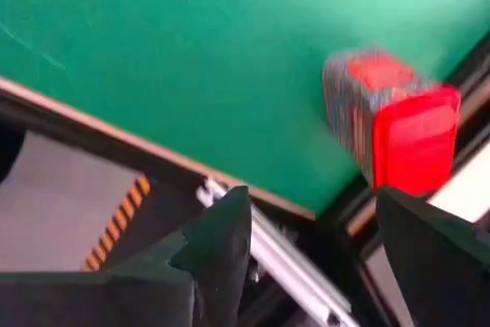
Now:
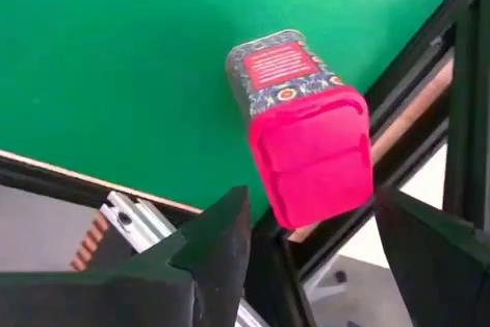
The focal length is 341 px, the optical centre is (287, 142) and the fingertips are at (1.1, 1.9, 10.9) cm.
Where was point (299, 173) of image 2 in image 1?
[403, 155]
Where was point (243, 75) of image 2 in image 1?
[353, 80]
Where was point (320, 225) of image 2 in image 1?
[373, 216]
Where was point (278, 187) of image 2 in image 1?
[387, 165]
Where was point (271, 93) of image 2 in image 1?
[385, 93]
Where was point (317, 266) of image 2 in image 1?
[372, 253]
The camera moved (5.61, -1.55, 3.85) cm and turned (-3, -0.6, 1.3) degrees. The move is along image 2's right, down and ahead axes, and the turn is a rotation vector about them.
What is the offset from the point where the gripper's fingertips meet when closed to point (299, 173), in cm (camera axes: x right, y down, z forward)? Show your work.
In image 1: (403, 155)
Lens distortion: small
Without the rotation = (403, 155) rotated by (3, 0.6, -1.3) degrees = (407, 134)
Disparity in x = 407 - 299 = 108 px
Pixels from centre = 407 - 287 = 120 px
Depth = (focal length * move right - pixels from centre * move ahead) / disparity = (341 * 5.61 - 120 * 3.85) / 108 = (1913.01 - 462) / 108 = 1451.01 / 108 = 13.4 cm
Right of the camera = (x - centre x) * depth / focal length = (299 - 287) * 13.4 / 341 = 0.5 cm
Down from the camera = (y - centre y) * depth / focal length = (173 - 142) * 13.4 / 341 = 1.2 cm
Offset = (right, down, depth) - fingertips = (0.5, 1.2, 13.4) - (1.1, 1.9, 10.9) = (-0.6, -0.7, 2.5) cm
Between the fingers? no
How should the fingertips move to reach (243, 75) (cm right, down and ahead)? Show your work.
In image 1: (353, 80)
Lens distortion: small
Without the rotation = (353, 80) rotated by (3, 0.6, -1.3) degrees = (356, 60)
Disparity in x = 356 - 243 = 113 px
Pixels from centre = 356 - 287 = 69 px
Depth = (focal length * move right - pixels from centre * move ahead) / disparity = (341 * 5.61 - 69 * 3.85) / 113 = (1913.01 - 265.65) / 113 = 1647.36 / 113 = 14.6 cm
Right of the camera = (x - centre x) * depth / focal length = (243 - 287) * 14.6 / 341 = -1.9 cm
Down from the camera = (y - centre y) * depth / focal length = (75 - 142) * 14.6 / 341 = -2.9 cm
Offset = (right, down, depth) - fingertips = (-1.9, -2.9, 14.6) - (1.1, 1.9, 10.9) = (-3.0, -4.8, 3.7) cm
Between the fingers? no
